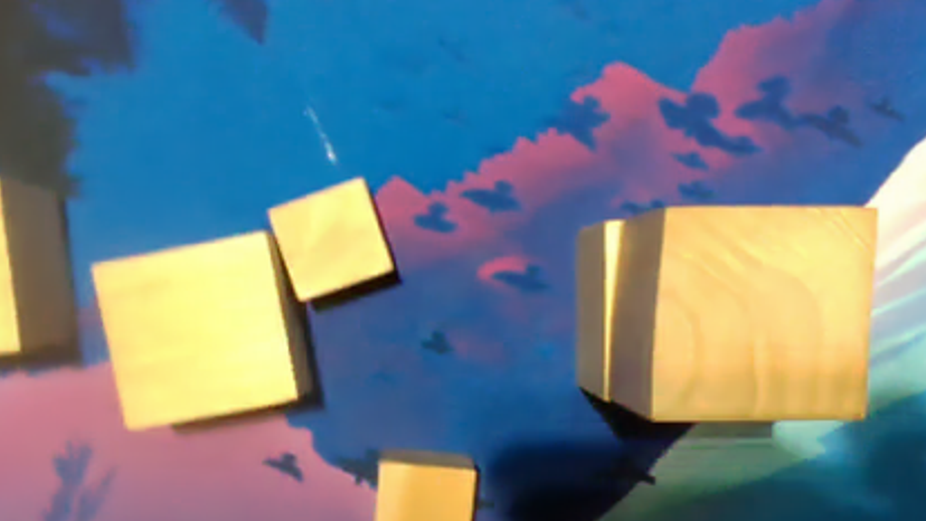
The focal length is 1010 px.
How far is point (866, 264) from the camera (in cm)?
22.5
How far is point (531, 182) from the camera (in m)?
0.321
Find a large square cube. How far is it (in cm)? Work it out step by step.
Pixel: (741, 276)
Opposite edges: (613, 314), (868, 314)
Apparent size = 868 - 613 = 255 px
Actual size ~ 6.0 cm
Distance from the camera = focal length * actual size / apparent size = 1010 * 6.0 / 255 = 23.8 cm
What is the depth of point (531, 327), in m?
0.327
